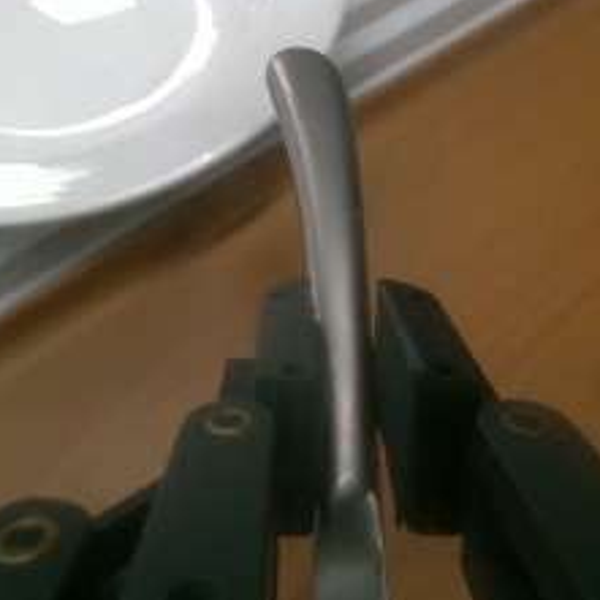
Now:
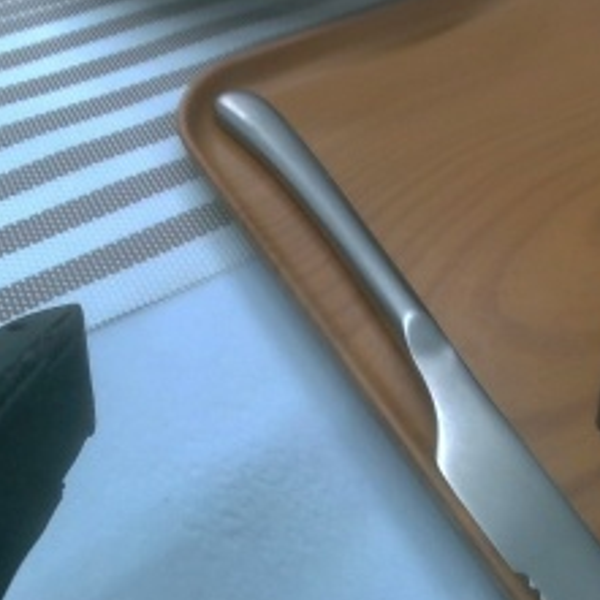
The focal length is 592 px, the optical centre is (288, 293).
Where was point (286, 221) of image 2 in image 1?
hidden
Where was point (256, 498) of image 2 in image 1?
out of view
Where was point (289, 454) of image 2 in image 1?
out of view
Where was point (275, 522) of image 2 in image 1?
out of view
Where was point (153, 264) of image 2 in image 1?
out of view
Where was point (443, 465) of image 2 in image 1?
out of view
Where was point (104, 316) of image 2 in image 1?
out of view
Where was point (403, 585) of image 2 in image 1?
out of view
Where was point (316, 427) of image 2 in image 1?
out of view
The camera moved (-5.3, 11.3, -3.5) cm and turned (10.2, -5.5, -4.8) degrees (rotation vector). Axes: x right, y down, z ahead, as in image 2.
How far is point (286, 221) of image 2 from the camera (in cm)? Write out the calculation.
Same point in image 1: hidden, so can't triangulate
Depth by eye ≈ 17.6 cm
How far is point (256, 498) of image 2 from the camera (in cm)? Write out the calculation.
Same point in image 1: out of view, so can't triangulate
Depth by eye ≈ 13.7 cm
